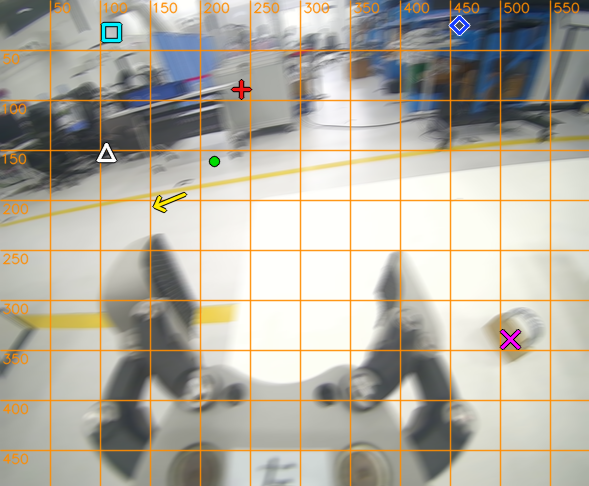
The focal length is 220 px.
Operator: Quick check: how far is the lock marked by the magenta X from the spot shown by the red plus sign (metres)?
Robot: 3.21
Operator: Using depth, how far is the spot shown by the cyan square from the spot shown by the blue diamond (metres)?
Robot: 6.73
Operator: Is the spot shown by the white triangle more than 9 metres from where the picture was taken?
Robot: No
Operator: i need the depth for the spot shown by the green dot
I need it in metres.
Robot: 2.64
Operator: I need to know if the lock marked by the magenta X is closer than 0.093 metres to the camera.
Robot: No
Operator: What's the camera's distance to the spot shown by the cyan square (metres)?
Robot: 4.42
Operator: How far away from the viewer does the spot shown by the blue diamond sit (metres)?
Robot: 2.43
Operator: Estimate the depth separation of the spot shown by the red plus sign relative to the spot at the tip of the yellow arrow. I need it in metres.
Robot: 0.53
